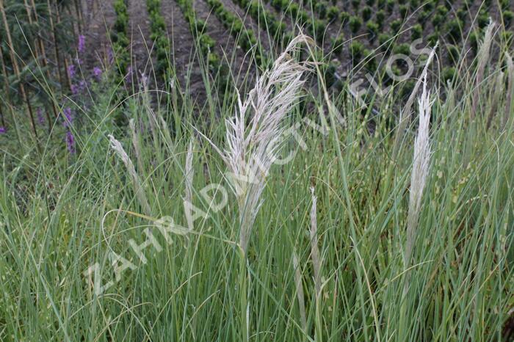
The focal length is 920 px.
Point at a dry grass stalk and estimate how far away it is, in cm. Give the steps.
Pixel: (260, 133)
Edges: (242, 250), (299, 34)
Apparent size = √((299 − 242)² + (250 − 34)²) = 223 px
Actual size ≈ 42.0 cm
Distance from the camera = focal length × actual size ÷ apparent size = 920 × 42.0 ÷ 223 = 173.3 cm
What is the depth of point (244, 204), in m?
1.730
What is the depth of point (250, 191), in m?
1.711
